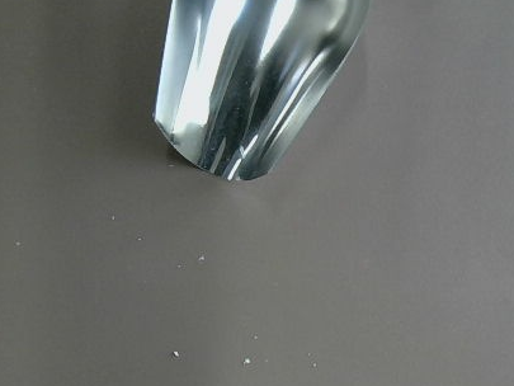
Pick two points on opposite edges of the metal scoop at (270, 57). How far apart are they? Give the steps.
Actual size ~ 8.9 cm
Opposite edges: (165, 39), (338, 70)
Apparent size = sqrt((338 - 165)**2 + (70 - 39)**2) = 176 px
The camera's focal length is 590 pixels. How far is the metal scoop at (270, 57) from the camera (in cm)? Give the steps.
Distance from the camera = focal length * actual size / apparent size = 590 * 8.9 / 176 = 29.8 cm
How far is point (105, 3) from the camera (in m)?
0.327
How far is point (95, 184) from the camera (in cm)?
32.6
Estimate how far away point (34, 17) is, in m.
0.325
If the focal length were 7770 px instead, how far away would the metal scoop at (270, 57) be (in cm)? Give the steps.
Distance from the camera = focal length * actual size / apparent size = 7770 * 8.9 / 176 = 392.9 cm
